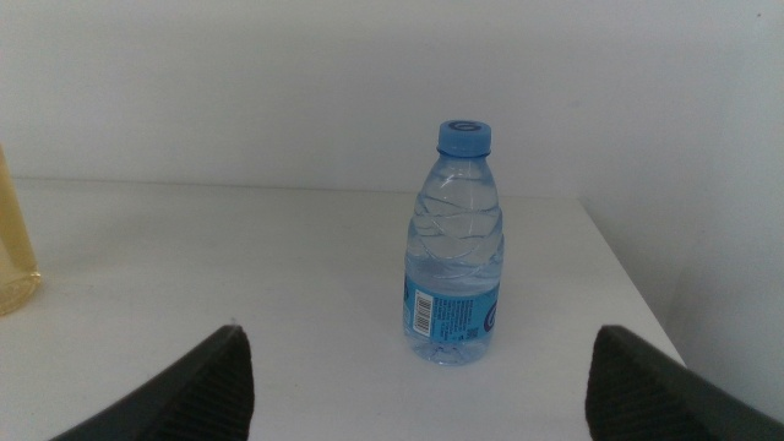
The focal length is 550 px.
Still short of the blue cap after the jaws advance 400 millimetres straight ahead?
A) Yes
B) No
Answer: B)
Work out how much the end effector should move sideways and vertically to point at the blue cap.
A) 36 millimetres to the right / 8 millimetres up
B) 36 millimetres to the left / 8 millimetres up
Answer: A)
Could you estimate how far the yellow tea bottle is from the fingertips of the gripper?
A) 424 millimetres
B) 200 millimetres
Answer: A)
